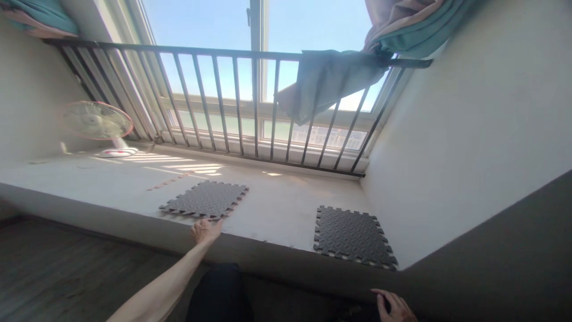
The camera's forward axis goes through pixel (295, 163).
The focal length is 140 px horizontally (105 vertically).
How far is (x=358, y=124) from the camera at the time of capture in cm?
96.0

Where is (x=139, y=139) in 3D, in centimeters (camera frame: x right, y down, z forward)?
(-142.2, -28.9, 126.1)

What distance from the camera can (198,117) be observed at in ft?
6.972

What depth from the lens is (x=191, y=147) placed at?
116.4 cm

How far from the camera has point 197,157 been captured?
1240 millimetres

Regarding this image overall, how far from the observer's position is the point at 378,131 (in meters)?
0.918

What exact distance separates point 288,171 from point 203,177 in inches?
23.20

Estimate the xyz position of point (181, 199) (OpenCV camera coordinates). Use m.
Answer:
(-0.572, 0.239, 0.699)

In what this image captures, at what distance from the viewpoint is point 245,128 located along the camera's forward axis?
2822 mm

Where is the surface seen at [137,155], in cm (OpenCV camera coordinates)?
(-137.0, -9.4, 120.2)

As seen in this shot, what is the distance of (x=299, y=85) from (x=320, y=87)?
113mm

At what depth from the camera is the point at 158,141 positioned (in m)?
1.214

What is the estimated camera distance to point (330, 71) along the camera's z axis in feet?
2.293

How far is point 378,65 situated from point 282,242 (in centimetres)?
113.9

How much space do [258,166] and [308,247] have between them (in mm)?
816

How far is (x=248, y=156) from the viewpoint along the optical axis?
1116 mm

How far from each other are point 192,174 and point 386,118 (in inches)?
54.01
